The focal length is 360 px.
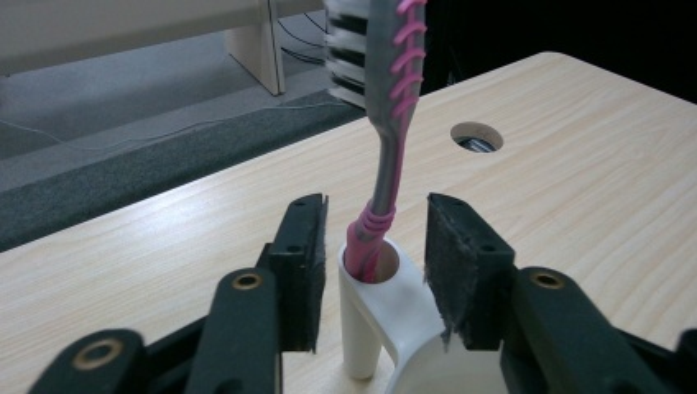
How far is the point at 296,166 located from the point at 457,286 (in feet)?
0.79

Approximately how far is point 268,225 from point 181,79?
1795 mm

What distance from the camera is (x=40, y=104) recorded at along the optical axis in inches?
61.67

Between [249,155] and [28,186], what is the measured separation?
742 mm

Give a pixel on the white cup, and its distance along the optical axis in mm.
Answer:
(387, 316), 107 mm

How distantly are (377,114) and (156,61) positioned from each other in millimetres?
2199

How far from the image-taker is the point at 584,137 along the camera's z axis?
34.3 cm

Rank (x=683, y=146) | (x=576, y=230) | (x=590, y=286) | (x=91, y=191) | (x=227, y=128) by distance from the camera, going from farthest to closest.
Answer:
(x=227, y=128) → (x=91, y=191) → (x=683, y=146) → (x=576, y=230) → (x=590, y=286)

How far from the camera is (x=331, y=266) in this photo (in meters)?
0.23

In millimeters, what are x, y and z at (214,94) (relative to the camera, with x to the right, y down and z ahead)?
(-626, -486, 1669)

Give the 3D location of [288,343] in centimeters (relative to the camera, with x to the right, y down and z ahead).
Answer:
(-1.3, 3.1, 7.6)

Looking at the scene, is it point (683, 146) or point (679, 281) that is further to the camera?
point (683, 146)

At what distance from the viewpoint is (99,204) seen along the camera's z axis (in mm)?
1167

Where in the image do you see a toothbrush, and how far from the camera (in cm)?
(387, 130), 7.1 cm

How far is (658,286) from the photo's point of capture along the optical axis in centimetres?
23.1

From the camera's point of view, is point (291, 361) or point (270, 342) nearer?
point (270, 342)

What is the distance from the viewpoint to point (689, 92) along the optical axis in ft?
2.72

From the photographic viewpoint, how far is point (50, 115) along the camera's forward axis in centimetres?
151.0

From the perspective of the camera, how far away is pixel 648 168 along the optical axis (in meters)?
0.31
